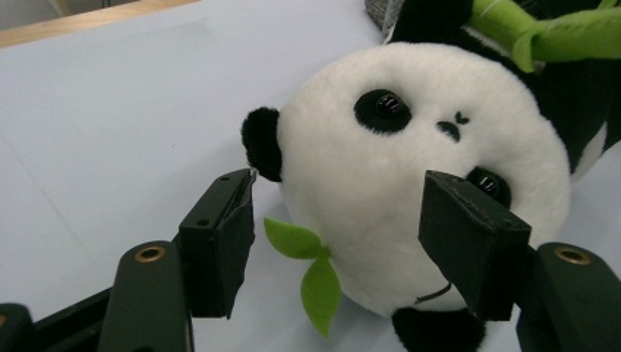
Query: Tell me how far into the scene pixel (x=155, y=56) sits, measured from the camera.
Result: 28.8 centimeters
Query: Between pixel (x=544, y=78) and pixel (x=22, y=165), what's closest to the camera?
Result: pixel (x=544, y=78)
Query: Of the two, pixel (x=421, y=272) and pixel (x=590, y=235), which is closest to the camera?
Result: pixel (x=421, y=272)
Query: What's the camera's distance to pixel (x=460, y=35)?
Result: 18.6 centimeters
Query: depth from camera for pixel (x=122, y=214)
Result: 19.6 centimeters
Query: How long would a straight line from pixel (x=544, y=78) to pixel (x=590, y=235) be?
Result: 14.1 centimeters
